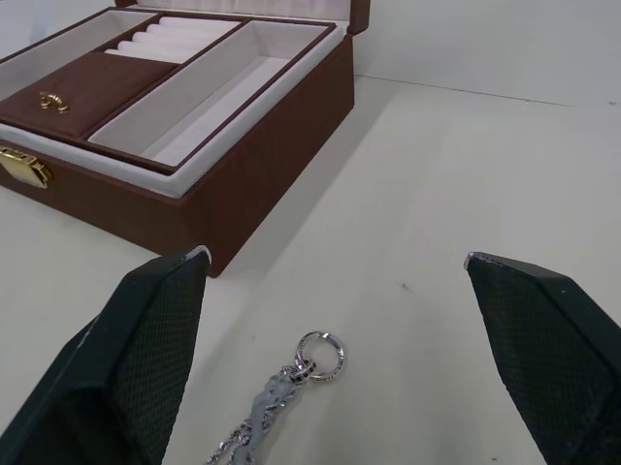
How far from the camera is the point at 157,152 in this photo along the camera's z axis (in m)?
0.20

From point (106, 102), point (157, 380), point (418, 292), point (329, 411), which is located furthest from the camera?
point (106, 102)

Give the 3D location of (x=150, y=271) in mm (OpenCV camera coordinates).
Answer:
(-31, 8, 75)

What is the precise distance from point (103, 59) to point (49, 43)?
0.254 ft

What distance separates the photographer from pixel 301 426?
0.439 feet

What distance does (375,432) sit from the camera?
0.421 ft

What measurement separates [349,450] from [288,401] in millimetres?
28

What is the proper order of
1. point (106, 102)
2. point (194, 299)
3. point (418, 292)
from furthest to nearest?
1. point (106, 102)
2. point (418, 292)
3. point (194, 299)

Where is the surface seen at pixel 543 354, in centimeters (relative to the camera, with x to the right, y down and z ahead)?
(4.4, 2.3, 7.0)

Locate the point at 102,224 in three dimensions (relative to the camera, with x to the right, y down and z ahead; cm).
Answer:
(-11.5, -0.4, 21.0)

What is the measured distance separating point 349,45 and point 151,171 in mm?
158

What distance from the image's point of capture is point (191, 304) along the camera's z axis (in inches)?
3.45

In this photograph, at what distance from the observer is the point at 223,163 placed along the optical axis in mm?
165

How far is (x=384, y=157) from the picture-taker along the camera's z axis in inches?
9.30

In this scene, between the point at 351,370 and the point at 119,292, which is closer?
the point at 119,292

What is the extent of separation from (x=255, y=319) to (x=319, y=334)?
30 millimetres

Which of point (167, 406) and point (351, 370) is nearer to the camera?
point (167, 406)

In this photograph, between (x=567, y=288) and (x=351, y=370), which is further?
(x=351, y=370)

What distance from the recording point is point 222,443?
0.438ft

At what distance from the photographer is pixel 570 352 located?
6.4 cm

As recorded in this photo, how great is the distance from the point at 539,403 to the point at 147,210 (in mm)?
158

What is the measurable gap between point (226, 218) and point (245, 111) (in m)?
0.05

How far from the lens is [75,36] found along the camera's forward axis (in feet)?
0.95
